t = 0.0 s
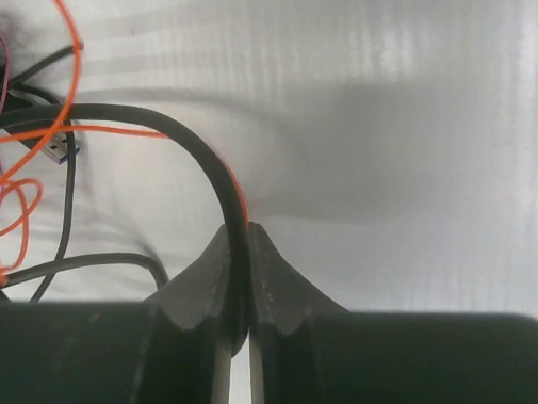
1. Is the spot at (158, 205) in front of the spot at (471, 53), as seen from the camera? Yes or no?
no
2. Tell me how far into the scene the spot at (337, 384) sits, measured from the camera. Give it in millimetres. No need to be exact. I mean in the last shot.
approximately 31 mm
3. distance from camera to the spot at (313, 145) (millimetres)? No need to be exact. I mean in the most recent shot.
approximately 142 mm
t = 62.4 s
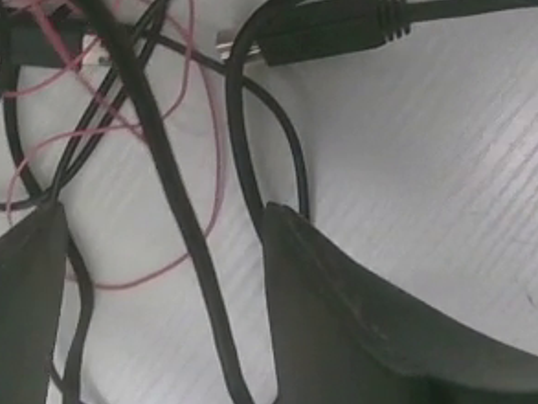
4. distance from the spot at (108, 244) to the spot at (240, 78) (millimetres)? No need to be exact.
approximately 76 mm
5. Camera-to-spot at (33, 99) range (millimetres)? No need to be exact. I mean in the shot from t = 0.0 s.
approximately 178 mm
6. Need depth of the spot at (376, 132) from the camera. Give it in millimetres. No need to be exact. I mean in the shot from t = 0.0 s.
approximately 134 mm
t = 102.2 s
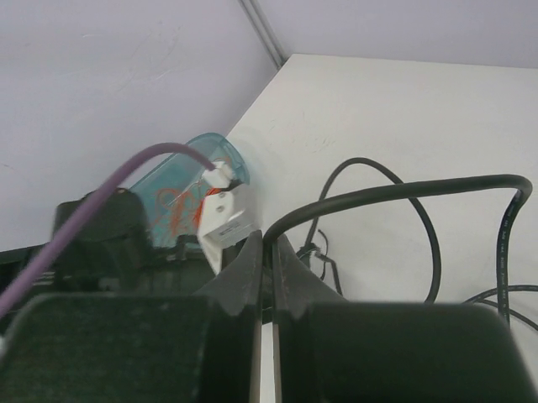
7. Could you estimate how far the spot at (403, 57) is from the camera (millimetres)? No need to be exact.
approximately 650 mm
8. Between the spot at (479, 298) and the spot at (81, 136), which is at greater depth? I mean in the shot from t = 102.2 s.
the spot at (81, 136)
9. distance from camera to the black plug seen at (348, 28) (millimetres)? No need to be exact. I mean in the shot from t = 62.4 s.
approximately 196 mm
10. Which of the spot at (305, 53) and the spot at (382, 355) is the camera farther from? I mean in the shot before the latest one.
the spot at (305, 53)
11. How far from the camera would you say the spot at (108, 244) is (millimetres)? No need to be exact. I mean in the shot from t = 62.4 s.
approximately 239 mm
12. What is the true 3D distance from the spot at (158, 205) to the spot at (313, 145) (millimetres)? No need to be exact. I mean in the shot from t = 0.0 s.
approximately 74 mm
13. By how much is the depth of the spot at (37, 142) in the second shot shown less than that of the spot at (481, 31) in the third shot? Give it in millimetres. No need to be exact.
278 mm
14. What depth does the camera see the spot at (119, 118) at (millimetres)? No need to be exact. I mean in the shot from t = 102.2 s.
approximately 680 mm
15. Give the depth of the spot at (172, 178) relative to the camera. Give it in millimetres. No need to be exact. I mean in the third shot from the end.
approximately 168 mm
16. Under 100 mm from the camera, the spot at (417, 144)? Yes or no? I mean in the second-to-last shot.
no
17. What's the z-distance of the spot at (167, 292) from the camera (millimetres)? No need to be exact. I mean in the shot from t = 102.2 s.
approximately 286 mm
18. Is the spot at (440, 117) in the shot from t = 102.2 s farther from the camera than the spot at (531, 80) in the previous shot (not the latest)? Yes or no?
yes
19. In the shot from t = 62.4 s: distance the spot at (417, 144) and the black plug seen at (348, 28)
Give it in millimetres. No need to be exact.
approximately 39 mm
